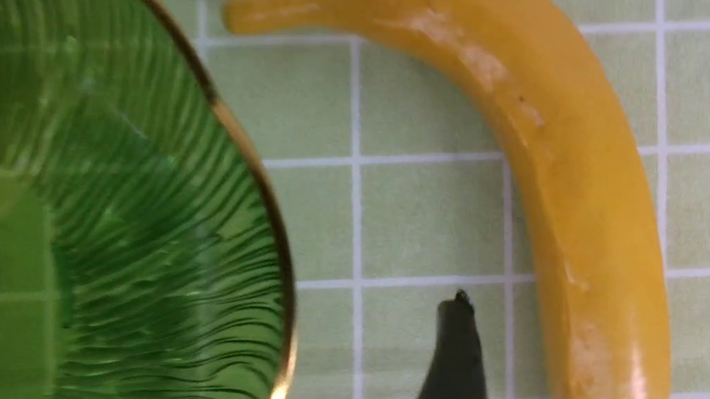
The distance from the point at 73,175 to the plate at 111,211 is 0.018 m.
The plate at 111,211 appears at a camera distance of 0.207 m.
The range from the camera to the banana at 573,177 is 0.173 m.
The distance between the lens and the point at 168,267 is 0.202 m.
